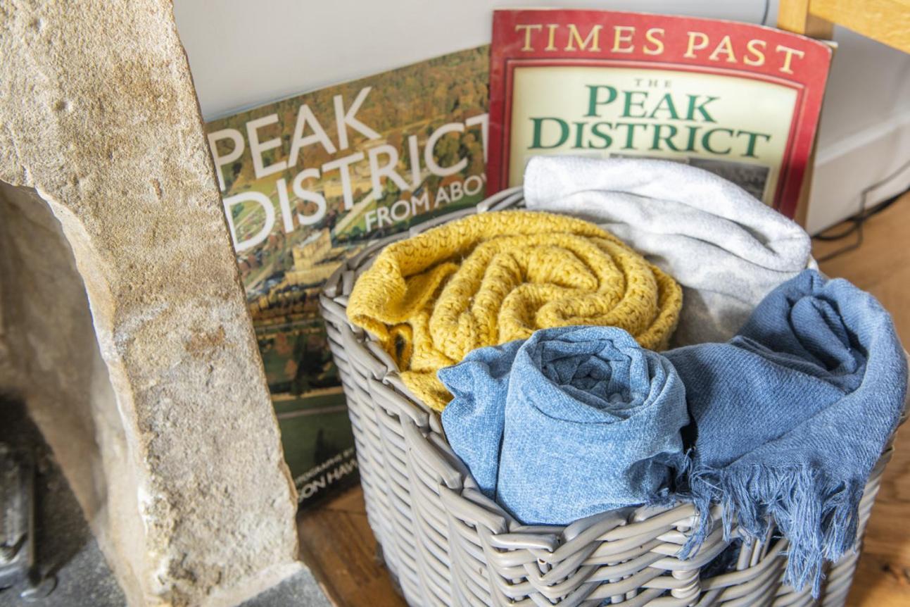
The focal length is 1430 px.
From where this photo was taken, how far away is the yellow knitted blanket at (503, 289)? (in cm) Leave out the unit.
Answer:
76.7
ok so the blue rolled blanket at (568, 423) and the book with red border at (661, 55), which one is further away from the camera in this shot
Answer:
book with red border
How far does the spot at (488, 403) lie from the point of view of this shot? (in cm) Leave out the unit.
Answer:
69.4
Please verify whether the lens is less than 200 cm from the white folded blanket at (680, 232). (Y/N)
Answer:
Y.
I'd like to know which is nearer the camera: the spot at (516, 57) or the spot at (96, 282).
Answer:
spot at (96, 282)
What depth does the camera see the spot at (341, 499) at? (in cm) Leave out the unit.
Answer:
99.7
